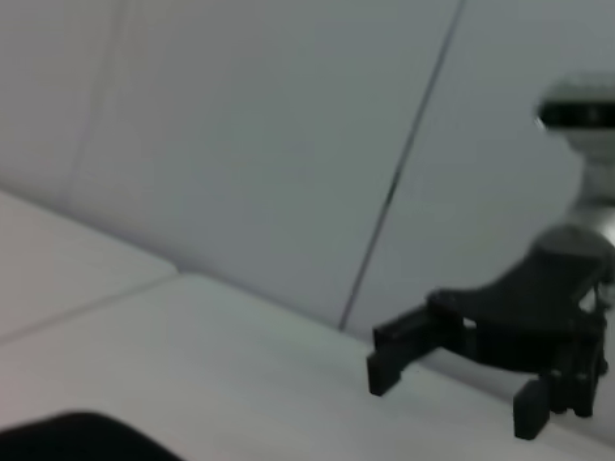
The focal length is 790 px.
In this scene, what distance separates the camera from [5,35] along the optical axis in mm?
994

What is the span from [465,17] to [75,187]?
511 mm

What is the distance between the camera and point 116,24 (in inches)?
37.50

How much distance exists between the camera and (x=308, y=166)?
0.907m

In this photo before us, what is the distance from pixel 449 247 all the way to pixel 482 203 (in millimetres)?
60

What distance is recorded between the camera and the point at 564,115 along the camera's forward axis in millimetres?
532

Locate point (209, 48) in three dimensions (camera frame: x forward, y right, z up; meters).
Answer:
(0.923, -0.114, 0.212)

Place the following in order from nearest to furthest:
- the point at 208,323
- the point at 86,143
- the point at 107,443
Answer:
1. the point at 107,443
2. the point at 208,323
3. the point at 86,143

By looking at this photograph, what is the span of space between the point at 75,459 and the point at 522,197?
0.537m

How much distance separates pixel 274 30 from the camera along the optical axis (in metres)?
0.900

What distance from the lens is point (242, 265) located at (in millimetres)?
944

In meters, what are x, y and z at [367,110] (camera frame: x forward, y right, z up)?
(0.880, 0.067, 0.134)

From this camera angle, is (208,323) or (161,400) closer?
(161,400)

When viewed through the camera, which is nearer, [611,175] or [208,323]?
[611,175]

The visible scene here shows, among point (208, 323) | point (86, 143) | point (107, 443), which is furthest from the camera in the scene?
point (86, 143)

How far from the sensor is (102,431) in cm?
53.2

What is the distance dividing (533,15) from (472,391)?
399 mm

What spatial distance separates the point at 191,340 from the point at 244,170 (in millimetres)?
254

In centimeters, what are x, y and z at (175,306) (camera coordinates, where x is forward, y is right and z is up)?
(81.5, -13.5, -7.7)

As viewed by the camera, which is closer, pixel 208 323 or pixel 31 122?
pixel 208 323

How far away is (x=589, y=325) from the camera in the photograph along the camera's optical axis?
16.46 inches

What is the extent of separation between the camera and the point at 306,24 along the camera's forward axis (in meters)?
0.889

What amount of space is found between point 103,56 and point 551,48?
518 mm
